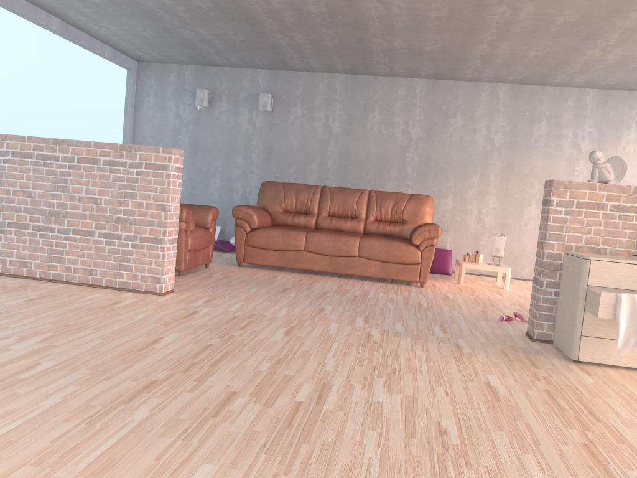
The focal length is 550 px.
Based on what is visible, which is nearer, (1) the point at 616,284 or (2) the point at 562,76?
(1) the point at 616,284

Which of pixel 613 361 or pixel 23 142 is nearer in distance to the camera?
pixel 613 361

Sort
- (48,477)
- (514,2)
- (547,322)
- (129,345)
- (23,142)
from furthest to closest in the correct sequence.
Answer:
(514,2)
(23,142)
(547,322)
(129,345)
(48,477)

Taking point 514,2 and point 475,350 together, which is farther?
point 514,2

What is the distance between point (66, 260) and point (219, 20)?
113 inches

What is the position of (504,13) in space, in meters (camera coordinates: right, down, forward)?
(1.55, -1.87, 4.59)

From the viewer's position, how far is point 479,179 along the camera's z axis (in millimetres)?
7113

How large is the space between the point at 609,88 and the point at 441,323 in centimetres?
461

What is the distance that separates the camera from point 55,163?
159 inches

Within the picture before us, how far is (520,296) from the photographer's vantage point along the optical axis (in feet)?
18.4

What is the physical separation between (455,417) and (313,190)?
458 cm

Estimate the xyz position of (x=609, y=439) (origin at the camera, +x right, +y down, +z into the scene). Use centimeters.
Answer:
(109, 75, 206)

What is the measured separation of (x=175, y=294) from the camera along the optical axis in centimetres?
405

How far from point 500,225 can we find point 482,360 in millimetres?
4426

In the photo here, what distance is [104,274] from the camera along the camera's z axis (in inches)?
159

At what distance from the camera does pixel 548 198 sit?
11.8 ft

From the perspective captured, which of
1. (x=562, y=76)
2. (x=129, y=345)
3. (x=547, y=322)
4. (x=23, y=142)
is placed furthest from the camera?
(x=562, y=76)

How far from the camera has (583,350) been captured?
123 inches

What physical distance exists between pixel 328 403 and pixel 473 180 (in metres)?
5.51

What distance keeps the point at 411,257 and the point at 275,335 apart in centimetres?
271

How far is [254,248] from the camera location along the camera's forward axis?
5.82 m

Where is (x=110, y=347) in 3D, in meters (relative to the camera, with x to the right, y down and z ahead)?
(-0.99, 0.52, 2.62)

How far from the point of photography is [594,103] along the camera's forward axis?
6855mm
